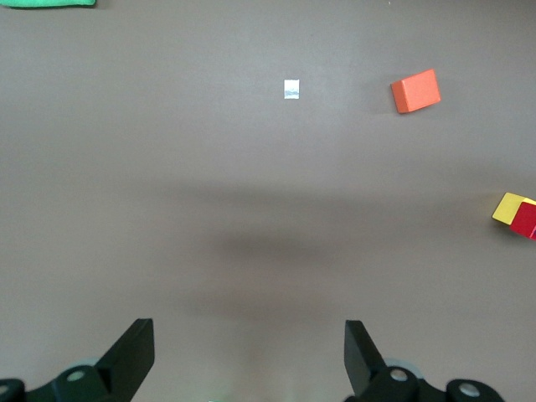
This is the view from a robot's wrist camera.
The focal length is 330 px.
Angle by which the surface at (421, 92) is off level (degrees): 1
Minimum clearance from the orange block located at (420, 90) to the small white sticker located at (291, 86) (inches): 5.6
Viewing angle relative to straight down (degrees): 14
